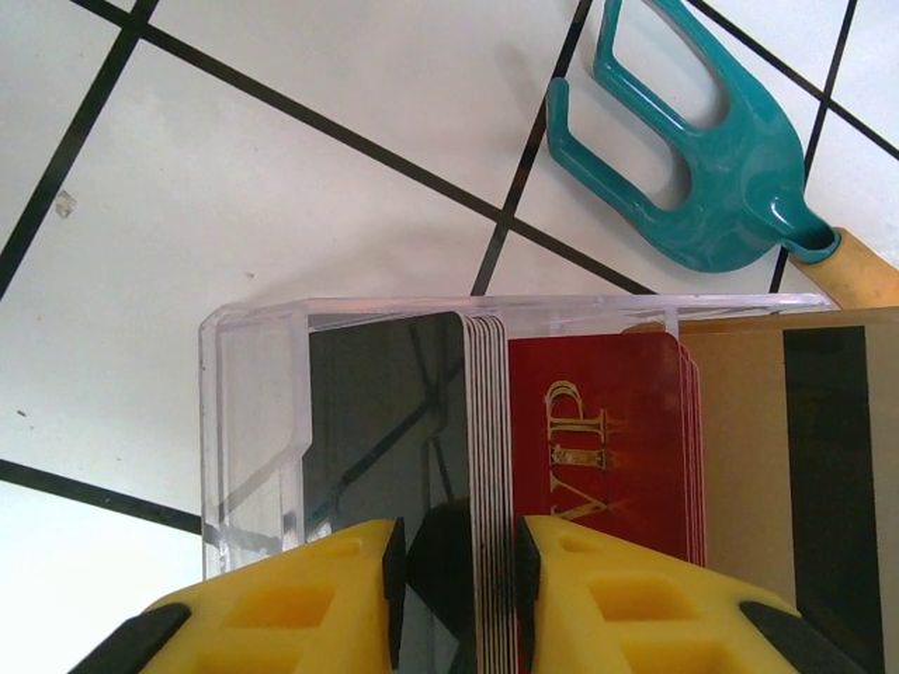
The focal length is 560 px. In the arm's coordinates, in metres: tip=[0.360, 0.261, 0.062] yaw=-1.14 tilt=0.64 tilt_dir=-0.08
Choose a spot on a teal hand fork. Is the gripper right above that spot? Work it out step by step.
Teal hand fork: pixel (745, 207)
Spot straight below the gripper: (461, 547)
Error right in the image ≈ 0.113 m
Error up in the image ≈ 0.082 m
Image right, in the arm's axes = (cos(yaw), sin(yaw)) = (cos(-1.14), sin(-1.14)) = (0.418, -0.909)
Image up, in the arm's axes = (-sin(yaw), cos(yaw)) = (0.909, 0.418)
Move = error right * image right + error up * image up = 0.113 * (0.418, -0.909) + 0.082 * (0.909, 0.418) = (0.122, -0.068) m
Target = tip + move = (0.360, 0.261) + (0.122, -0.068) = (0.482, 0.193) m
Distance to move = sqrt(0.122^2 + (-0.068)^2) = 0.140 m
Lined up (within 0.02 m)? 0.140 >= 0.02, so no
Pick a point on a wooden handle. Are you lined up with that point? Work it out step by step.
Wooden handle: pixel (860, 280)
Spot straight below the gripper: (461, 547)
Error right in the image ≈ 0.154 m
Error up in the image ≈ 0.059 m
Image right, in the arm's axes = (cos(yaw), sin(yaw)) = (cos(-1.14), sin(-1.14)) = (0.418, -0.909)
Image up, in the arm's axes = (-sin(yaw), cos(yaw)) = (0.909, 0.418)
Move = error right * image right + error up * image up = 0.154 * (0.418, -0.909) + 0.059 * (0.909, 0.418) = (0.118, -0.115) m
Target = tip + move = (0.360, 0.261) + (0.118, -0.115) = (0.478, 0.146) m
Distance to move = sqrt(0.118^2 + (-0.115)^2) = 0.165 m
Lined up (within 0.02 m)? 0.165 >= 0.02, so no
